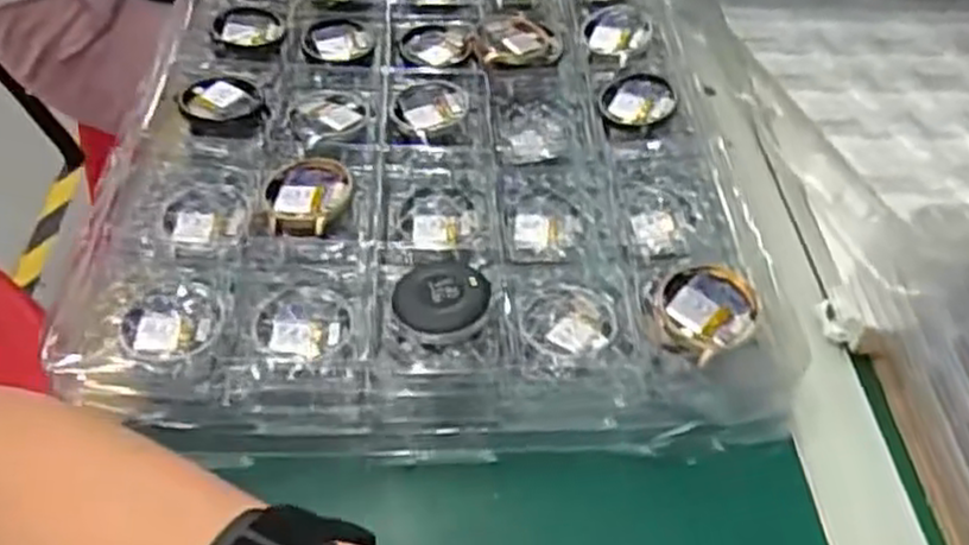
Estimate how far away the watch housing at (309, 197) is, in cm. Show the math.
Edge pixels: (265, 196), (352, 196)
Actual size ≈ 4.3 cm
Size in pixels = 352 − 265 = 87 px
Focal length ≈ 860 px
Distance from the camera = focal length × actual size ÷ size in pixels = 860 × 4.3 ÷ 87 = 42.5 cm
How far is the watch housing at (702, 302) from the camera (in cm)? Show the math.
Edge pixels: (658, 308), (758, 308)
Actual size ≈ 4.4 cm
Size in pixels = 758 − 658 = 100 px
Distance from the camera = focal length × actual size ÷ size in pixels = 860 × 4.4 ÷ 100 = 37.8 cm
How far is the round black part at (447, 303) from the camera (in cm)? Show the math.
Edge pixels: (390, 299), (490, 299)
Actual size ≈ 4.3 cm
Size in pixels = 490 − 390 = 100 px
Distance from the camera = focal length × actual size ÷ size in pixels = 860 × 4.3 ÷ 100 = 37.0 cm
